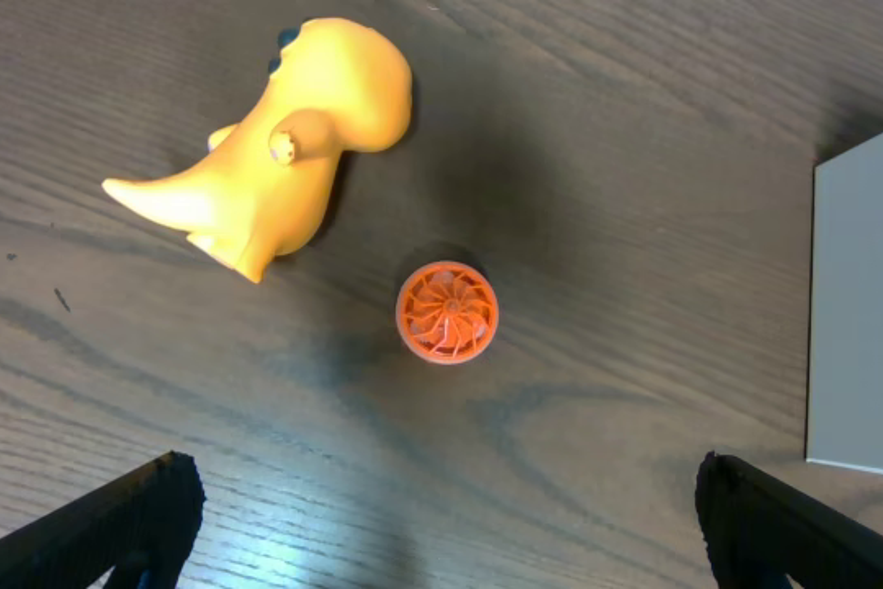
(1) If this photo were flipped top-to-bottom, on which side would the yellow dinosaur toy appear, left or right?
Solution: left
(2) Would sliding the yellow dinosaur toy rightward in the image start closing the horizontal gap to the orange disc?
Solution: yes
